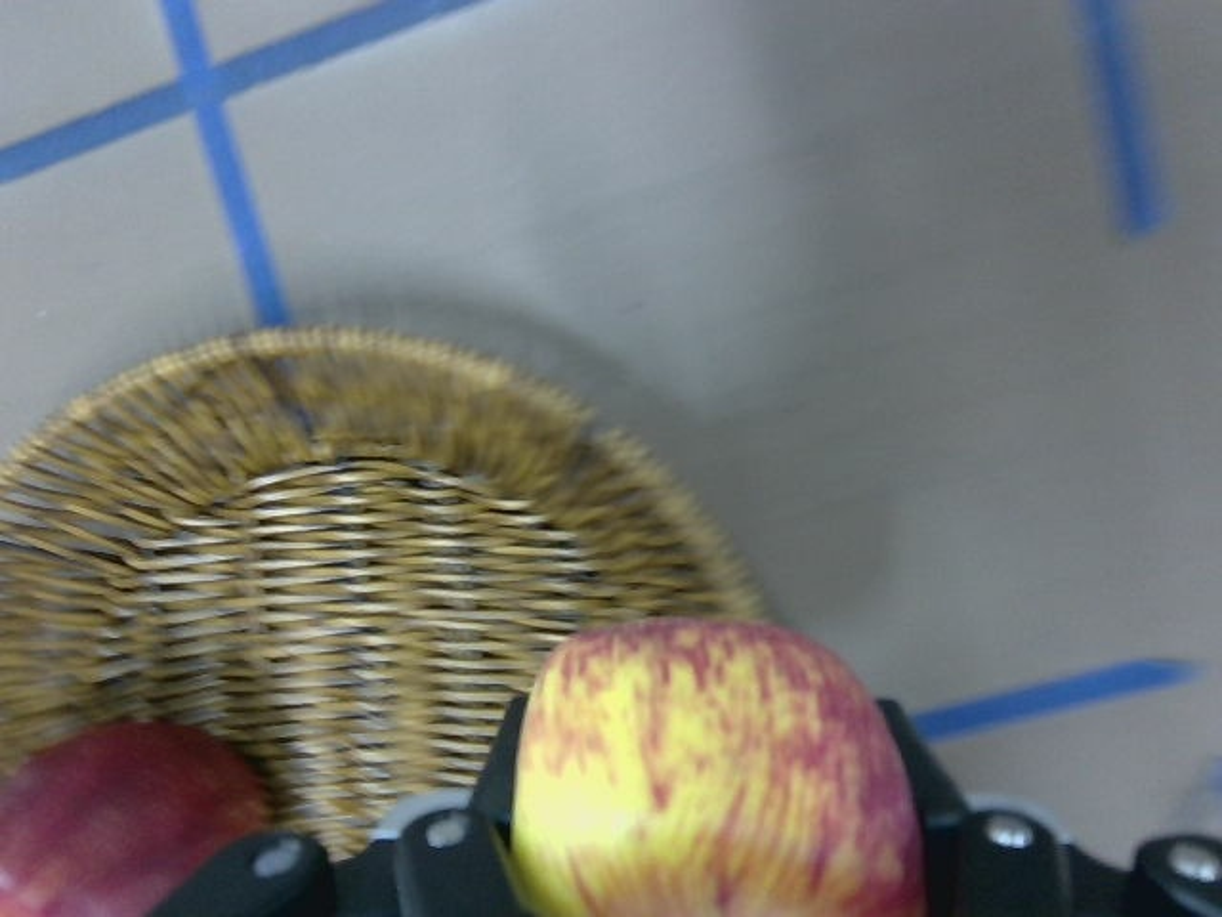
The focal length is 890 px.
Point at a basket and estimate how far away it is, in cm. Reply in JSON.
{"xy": [308, 545], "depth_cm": 26.6}
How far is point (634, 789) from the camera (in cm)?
10.9
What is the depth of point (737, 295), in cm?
25.2
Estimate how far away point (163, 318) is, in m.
0.27
